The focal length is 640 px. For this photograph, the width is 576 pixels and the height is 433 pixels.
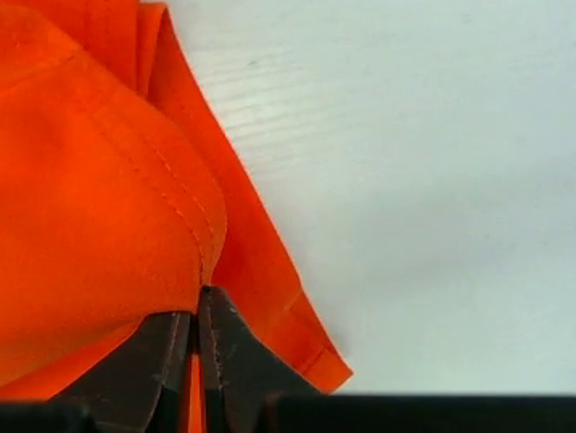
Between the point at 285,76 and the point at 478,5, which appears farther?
the point at 478,5

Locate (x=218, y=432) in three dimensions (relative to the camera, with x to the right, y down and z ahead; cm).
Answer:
(-0.4, 1.3, 3.9)

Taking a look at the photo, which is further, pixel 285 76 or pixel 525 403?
pixel 285 76

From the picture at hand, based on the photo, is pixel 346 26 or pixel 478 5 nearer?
pixel 346 26

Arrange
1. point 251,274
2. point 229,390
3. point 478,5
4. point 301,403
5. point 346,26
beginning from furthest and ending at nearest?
point 478,5 → point 346,26 → point 251,274 → point 229,390 → point 301,403

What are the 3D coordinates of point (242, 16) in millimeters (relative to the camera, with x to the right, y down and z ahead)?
(-17, -71, 226)

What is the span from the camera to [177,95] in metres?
0.214

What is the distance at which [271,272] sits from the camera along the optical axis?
22.4 cm

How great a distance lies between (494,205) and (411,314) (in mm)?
58

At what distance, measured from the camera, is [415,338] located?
0.867 feet

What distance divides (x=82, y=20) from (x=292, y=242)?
108mm

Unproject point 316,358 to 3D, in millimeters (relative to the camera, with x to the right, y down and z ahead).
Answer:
(10, 53, 240)

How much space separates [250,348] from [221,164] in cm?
12.6

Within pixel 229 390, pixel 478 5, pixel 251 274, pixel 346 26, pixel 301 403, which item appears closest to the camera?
pixel 301 403

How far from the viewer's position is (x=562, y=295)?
0.293 metres

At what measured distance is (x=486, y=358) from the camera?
279 mm

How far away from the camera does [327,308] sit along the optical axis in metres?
0.248

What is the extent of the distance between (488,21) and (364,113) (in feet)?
0.221

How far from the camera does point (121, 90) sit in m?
0.183

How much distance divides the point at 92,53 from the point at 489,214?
0.564 ft

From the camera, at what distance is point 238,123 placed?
228mm

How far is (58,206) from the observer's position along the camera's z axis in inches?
6.72

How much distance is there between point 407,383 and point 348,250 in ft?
0.202
